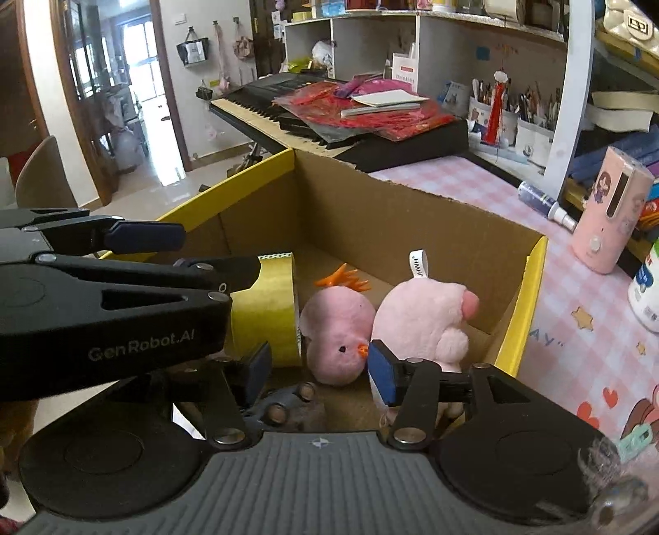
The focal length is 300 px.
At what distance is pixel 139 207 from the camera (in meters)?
2.022

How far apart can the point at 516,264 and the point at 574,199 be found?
34.6 centimetres

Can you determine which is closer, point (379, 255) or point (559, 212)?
point (379, 255)

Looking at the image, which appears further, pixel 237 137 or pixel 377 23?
pixel 237 137

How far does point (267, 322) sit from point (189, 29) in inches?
99.09

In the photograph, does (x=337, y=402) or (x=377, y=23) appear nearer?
(x=337, y=402)

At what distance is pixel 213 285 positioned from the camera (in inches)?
4.42

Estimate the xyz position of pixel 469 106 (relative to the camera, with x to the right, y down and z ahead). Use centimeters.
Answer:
(39.6, -43.5, 64.9)

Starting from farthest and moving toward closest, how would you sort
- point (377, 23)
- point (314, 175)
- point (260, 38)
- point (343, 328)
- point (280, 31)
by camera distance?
point (260, 38) > point (280, 31) > point (377, 23) > point (314, 175) > point (343, 328)

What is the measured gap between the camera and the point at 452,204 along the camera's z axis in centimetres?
21.1

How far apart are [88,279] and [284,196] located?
0.239m

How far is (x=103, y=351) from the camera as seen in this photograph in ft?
0.200

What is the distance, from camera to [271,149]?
2.094 feet

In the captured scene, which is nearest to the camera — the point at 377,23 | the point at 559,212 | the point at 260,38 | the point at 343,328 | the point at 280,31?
the point at 343,328

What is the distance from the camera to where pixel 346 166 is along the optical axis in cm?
25.6

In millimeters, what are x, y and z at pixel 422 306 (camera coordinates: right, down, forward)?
(67, 21, 190)

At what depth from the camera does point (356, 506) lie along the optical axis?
0.129ft

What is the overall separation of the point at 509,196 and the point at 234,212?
439 mm

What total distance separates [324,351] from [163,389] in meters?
0.146

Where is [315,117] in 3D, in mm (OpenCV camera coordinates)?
(-5, -309, 557)

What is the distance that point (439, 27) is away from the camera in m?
0.538

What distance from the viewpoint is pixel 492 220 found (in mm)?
195

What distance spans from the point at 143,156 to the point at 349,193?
325.7cm
